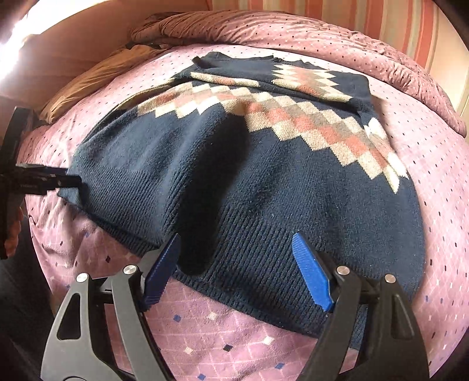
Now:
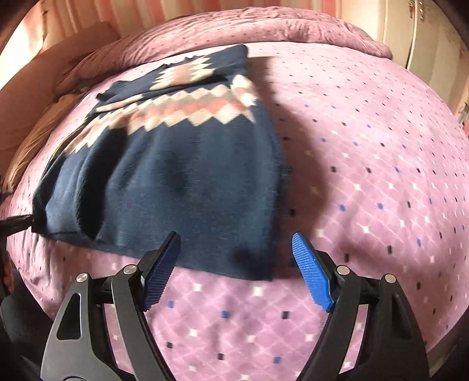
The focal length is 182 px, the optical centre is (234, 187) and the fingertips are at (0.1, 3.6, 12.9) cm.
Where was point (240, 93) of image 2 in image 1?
[383, 146]
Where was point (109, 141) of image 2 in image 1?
[225, 127]
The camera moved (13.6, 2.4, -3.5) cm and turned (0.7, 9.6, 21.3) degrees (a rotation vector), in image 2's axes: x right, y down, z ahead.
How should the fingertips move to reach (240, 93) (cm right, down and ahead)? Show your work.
In image 1: (383, 146)
Lens distortion: too large to triangulate
Estimated depth ≈ 27.1 cm
Right of the camera ≈ 1.0 cm
Down from the camera ≈ -15.6 cm
Offset = (right, down, depth) - fingertips = (1.0, -15.6, 27.1) - (0.1, 3.6, 12.9) = (0.9, -19.2, 14.2) cm
Would closing now pinch that exact spot? no
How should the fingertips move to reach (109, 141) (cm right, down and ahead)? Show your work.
In image 1: (225, 127)
Lens distortion: too large to triangulate
Estimated depth ≈ 23.8 cm
Right of the camera ≈ -20.5 cm
Down from the camera ≈ -7.6 cm
Offset = (right, down, depth) - fingertips = (-20.5, -7.6, 23.8) - (0.1, 3.6, 12.9) = (-20.6, -11.2, 10.9) cm
Would closing now pinch that exact spot? no
